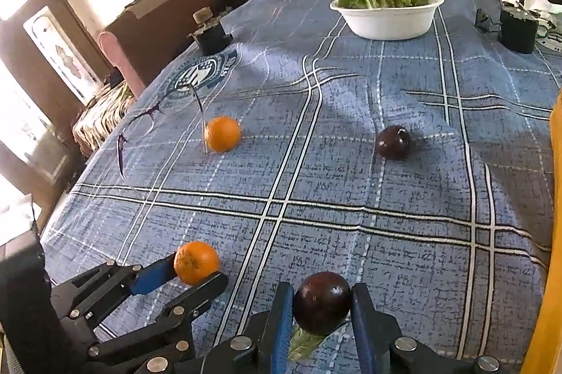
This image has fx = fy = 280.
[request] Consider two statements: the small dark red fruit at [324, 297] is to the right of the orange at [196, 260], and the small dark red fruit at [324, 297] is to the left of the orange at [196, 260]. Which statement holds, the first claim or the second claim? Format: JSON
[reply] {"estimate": "the first claim"}
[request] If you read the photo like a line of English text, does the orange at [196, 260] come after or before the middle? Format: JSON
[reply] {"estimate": "before"}
